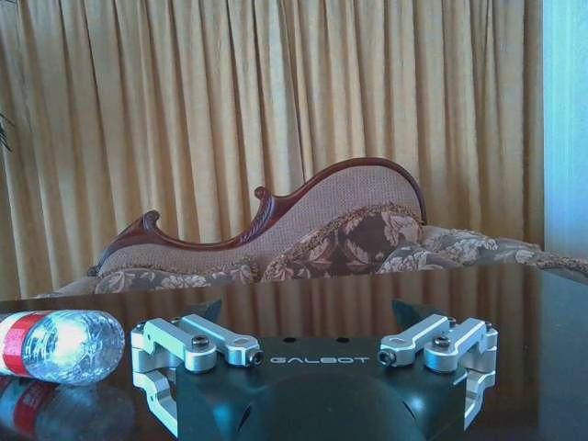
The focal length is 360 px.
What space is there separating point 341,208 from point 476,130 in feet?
3.867

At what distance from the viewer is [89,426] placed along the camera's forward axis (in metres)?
0.277

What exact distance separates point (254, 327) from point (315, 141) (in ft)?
6.397

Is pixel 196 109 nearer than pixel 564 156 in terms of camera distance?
No

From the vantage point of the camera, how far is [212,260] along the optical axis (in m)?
1.724

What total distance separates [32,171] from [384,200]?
2132 mm

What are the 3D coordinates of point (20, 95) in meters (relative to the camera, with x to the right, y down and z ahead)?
(-1.635, -0.774, 2.165)

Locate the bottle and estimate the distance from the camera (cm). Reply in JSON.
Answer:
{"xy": [60, 344], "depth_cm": 31.8}

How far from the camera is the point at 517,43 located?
7.279ft

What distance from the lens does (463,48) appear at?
7.244 ft

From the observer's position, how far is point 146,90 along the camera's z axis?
2.192m

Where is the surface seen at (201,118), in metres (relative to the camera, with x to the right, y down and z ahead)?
(-0.545, -0.644, 2.213)

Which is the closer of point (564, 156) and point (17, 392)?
point (17, 392)

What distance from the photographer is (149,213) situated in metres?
1.781

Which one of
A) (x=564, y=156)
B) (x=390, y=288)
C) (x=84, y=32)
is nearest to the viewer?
(x=390, y=288)

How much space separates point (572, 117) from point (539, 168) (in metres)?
0.660

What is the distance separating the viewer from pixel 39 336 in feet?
1.062

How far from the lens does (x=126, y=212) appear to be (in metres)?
2.279
